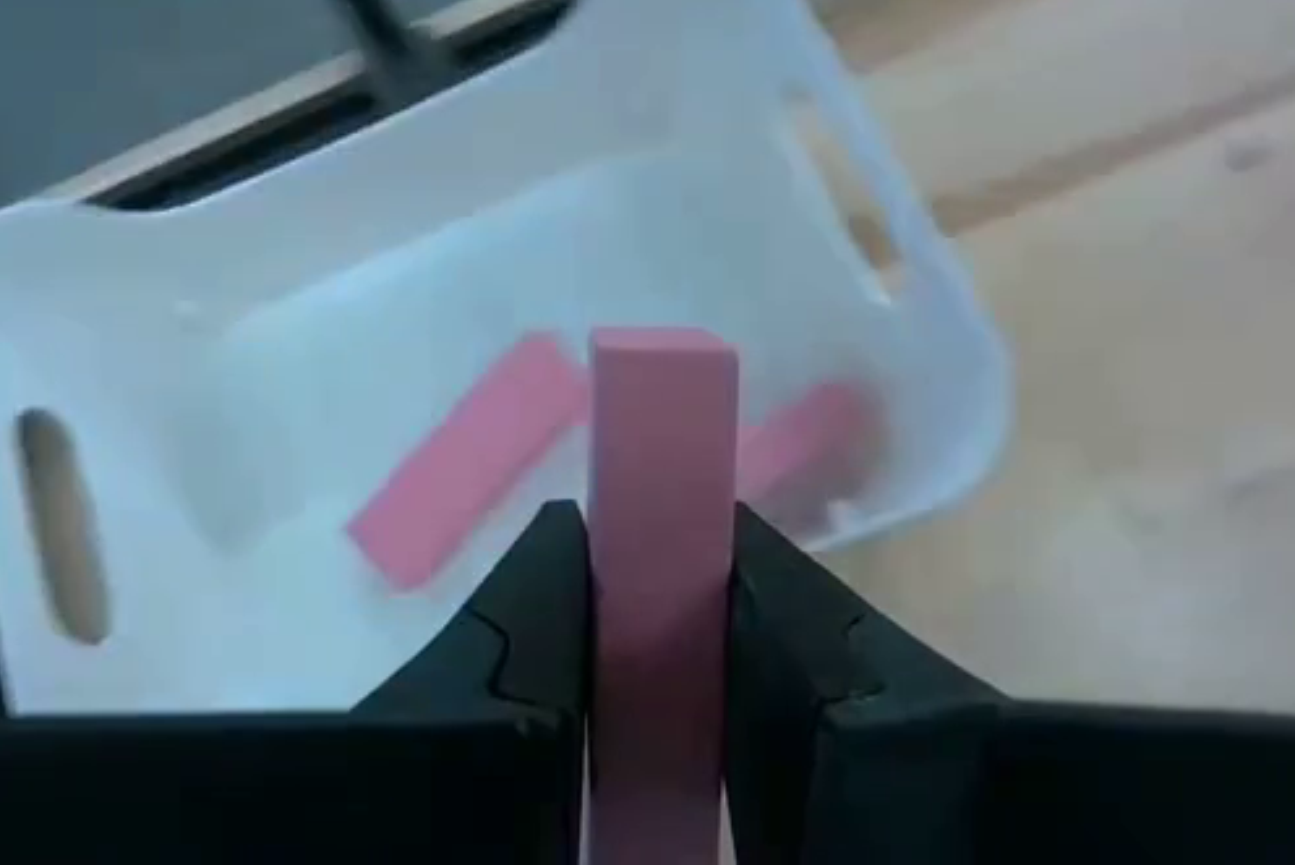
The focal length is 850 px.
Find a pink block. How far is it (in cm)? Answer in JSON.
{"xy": [664, 369], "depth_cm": 8.0}
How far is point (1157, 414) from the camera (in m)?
0.22
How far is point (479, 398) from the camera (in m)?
0.24
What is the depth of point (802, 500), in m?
0.23
